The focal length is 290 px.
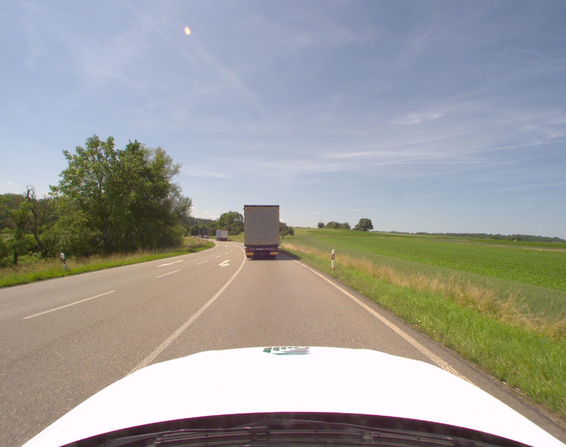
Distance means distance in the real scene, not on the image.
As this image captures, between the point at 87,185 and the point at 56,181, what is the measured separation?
2.37m

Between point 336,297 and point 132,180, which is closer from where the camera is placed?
point 336,297

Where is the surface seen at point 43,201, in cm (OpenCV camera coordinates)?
(-1983, -176, 2385)

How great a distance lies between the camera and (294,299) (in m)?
7.16

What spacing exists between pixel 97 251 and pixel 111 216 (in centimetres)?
675

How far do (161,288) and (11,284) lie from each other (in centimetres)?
567

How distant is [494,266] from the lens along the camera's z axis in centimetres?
3089

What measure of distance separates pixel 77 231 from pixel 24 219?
567 cm

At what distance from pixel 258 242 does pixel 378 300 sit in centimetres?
1411

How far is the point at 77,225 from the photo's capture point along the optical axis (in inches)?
939

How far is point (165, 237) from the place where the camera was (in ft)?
149

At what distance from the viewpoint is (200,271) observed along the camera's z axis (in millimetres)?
13883

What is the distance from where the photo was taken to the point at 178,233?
55300 mm

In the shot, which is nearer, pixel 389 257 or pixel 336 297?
pixel 336 297

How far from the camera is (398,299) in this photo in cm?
650

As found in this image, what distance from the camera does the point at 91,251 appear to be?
25.1 meters

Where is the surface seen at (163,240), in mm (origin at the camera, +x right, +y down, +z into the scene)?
(-19692, 2786, 47139)

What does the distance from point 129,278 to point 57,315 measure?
5.99m

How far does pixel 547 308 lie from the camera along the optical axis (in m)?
9.81

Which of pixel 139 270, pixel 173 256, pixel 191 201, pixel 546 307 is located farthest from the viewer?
pixel 191 201

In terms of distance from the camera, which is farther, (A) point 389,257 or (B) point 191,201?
(B) point 191,201

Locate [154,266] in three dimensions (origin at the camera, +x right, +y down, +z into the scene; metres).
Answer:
(-7.67, 2.53, 16.94)

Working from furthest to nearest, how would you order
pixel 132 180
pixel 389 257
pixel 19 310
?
pixel 389 257 > pixel 132 180 > pixel 19 310
